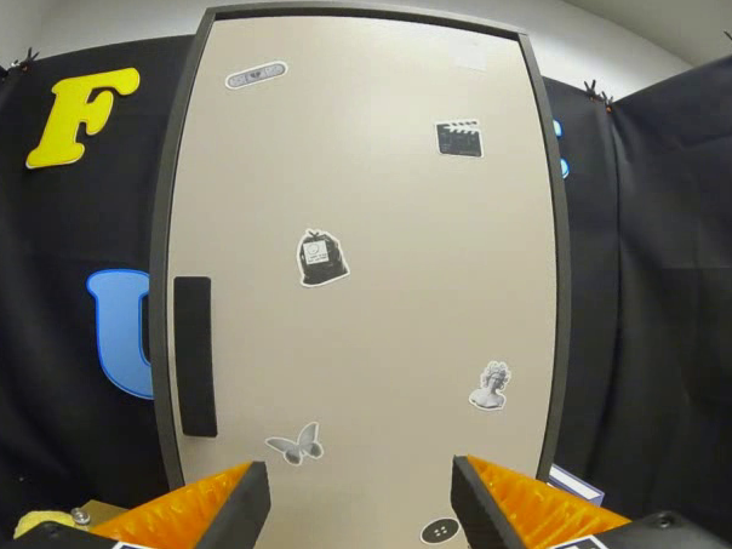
Compare the depth of the dark vertical handle at <194, 356> and the point at <50, 136>. Which is farther?
Answer: the point at <50, 136>
I need the actual distance from the point at <346, 227> to the dark vertical handle at <194, 356>, not the on-screen one.
Answer: 16.7cm
depth of the butterfly at <291, 449>
Answer: 29.2cm
In this image, is the point at <169, 153> over 60cm away from the camera?
Answer: nope
Need depth of the bust at <492, 387> from the camera.
Answer: 32.0cm
